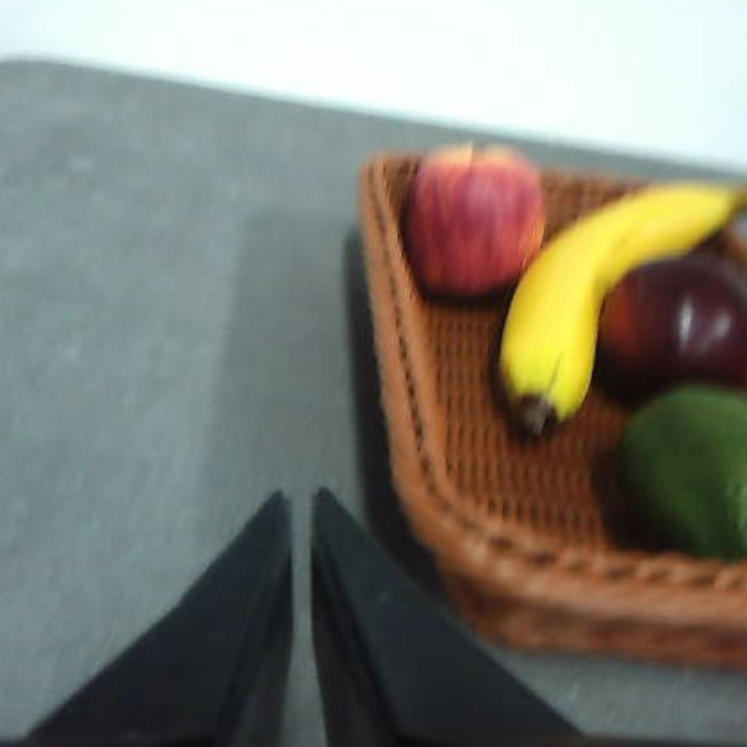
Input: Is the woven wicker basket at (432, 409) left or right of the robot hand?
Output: Looks like right.
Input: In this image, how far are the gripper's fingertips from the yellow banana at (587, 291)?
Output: I estimate 272 millimetres.
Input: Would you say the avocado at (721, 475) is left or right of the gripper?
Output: The answer is right.
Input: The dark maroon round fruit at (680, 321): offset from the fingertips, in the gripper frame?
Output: You'd move 153 millimetres to the right, 46 millimetres down and 205 millimetres forward.
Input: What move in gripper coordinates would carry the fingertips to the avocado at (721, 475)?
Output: In the gripper's own frame, the offset from the fingertips to the avocado at (721, 475) is 129 millimetres to the right, 63 millimetres down and 115 millimetres forward.
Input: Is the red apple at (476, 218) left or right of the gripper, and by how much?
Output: 81 millimetres to the right or so.
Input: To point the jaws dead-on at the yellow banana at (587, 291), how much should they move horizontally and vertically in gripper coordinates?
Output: The alignment correction needed for the yellow banana at (587, 291) in the gripper's own frame is 126 millimetres to the right and 43 millimetres down.
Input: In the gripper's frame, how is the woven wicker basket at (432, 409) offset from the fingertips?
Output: Using the gripper's own axes, the move from the fingertips to the woven wicker basket at (432, 409) is 40 millimetres to the right, 46 millimetres down and 127 millimetres forward.
